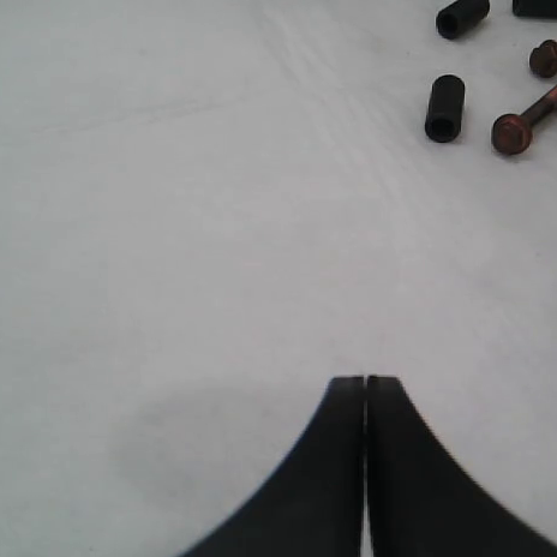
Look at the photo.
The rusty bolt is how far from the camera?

0.299 m

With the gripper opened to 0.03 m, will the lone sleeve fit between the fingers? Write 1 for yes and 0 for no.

1

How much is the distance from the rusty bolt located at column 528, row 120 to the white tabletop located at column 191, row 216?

0.171 m

